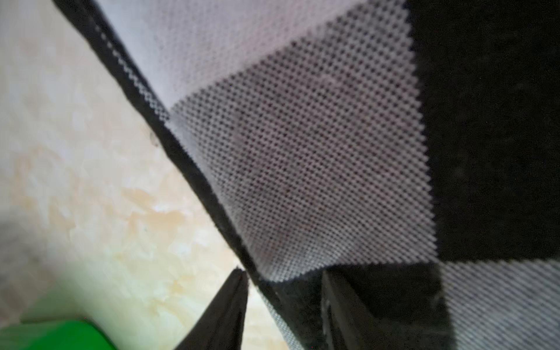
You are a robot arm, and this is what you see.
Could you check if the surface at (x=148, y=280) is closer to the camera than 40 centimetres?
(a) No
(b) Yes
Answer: (b)
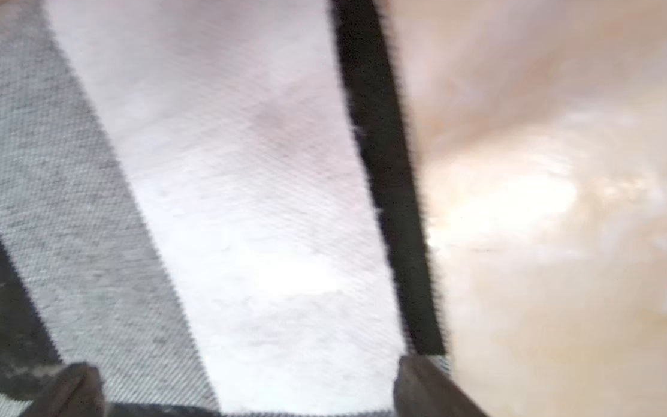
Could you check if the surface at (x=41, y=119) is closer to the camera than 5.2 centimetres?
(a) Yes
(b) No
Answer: (b)
